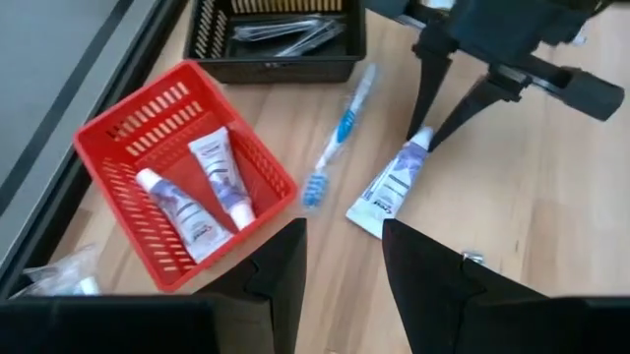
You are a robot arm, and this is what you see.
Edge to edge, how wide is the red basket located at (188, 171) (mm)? 113
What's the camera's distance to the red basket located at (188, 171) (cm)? 28.8
